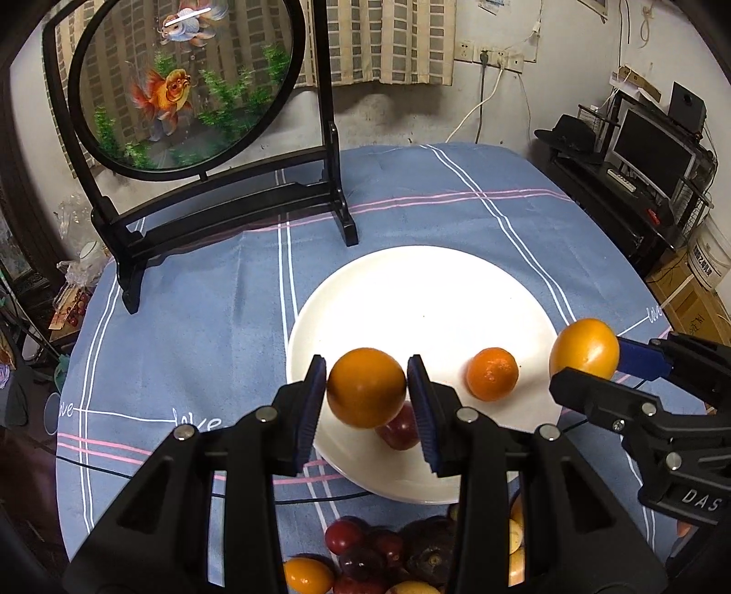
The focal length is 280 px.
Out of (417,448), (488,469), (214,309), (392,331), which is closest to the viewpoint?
(488,469)

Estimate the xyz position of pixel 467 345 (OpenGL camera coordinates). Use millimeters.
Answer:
(100, -55, -260)

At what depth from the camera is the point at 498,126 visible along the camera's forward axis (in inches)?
37.44

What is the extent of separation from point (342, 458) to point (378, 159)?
1.575 feet

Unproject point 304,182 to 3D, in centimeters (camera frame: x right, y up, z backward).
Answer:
(-10.5, 18.7, -45.7)

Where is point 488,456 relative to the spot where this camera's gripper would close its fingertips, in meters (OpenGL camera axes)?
(0.032, -0.008, 0.073)

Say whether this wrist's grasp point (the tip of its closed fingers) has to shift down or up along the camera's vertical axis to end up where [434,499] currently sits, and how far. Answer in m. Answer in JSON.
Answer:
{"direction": "down", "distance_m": 0.112}

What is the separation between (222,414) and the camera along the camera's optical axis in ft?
0.719

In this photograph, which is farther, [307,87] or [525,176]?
[307,87]

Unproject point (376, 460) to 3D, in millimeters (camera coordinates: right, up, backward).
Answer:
(9, -132, -189)

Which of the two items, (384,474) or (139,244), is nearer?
(384,474)

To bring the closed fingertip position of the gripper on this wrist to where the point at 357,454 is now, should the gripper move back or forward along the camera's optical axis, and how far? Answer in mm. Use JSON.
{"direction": "forward", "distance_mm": 59}

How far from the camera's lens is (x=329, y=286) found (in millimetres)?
276

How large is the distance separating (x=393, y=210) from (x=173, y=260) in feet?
1.116

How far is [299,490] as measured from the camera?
0.181 metres

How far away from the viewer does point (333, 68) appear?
642 millimetres

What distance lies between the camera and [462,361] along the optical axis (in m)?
0.250

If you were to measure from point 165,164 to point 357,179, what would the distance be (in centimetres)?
30.4

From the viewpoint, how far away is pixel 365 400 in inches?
4.17

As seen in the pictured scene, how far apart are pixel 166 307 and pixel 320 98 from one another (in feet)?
1.063

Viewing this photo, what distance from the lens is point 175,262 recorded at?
1.149 ft

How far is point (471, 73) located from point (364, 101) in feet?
1.434

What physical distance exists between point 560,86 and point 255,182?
4.472 feet

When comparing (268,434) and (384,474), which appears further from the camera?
(384,474)

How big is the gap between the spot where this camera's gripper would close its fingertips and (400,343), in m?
0.139

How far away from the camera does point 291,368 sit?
0.719ft

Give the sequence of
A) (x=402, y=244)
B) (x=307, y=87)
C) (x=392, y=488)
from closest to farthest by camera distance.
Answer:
(x=392, y=488), (x=402, y=244), (x=307, y=87)
